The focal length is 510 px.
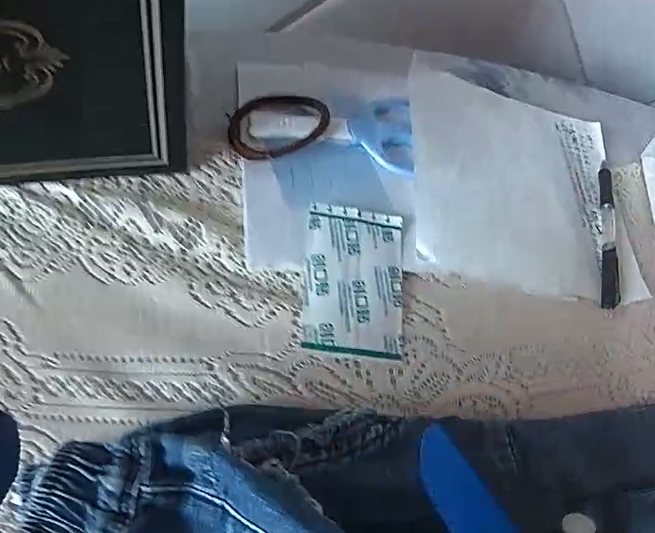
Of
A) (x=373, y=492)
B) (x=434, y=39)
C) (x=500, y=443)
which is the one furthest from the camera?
(x=434, y=39)

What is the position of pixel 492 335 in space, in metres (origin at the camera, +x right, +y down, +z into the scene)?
(0.091, 0.036, 0.266)

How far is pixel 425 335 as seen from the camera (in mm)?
257

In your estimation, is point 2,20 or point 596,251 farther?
point 596,251

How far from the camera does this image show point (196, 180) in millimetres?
272

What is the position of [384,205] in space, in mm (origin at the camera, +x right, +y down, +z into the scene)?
(33, -34, 284)

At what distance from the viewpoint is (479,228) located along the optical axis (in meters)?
0.293

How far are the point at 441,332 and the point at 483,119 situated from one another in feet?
0.540

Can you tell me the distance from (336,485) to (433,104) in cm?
24.6

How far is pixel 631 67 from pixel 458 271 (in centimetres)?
53.2

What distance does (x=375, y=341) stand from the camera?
0.810 ft

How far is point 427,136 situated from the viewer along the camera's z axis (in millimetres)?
313

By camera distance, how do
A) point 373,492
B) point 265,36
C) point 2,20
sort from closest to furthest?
point 2,20 → point 373,492 → point 265,36

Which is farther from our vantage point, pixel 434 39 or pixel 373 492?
pixel 434 39

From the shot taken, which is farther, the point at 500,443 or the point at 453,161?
the point at 453,161

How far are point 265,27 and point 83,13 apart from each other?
344 mm

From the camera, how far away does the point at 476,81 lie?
0.376 metres

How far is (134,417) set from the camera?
0.203 m

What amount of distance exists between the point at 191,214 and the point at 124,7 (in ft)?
0.380

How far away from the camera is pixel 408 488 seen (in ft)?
0.683

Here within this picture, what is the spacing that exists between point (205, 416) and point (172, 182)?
0.131 m

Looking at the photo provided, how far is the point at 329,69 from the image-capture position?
13.37 inches

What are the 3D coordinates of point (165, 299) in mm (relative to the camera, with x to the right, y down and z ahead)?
(-77, 16, 233)
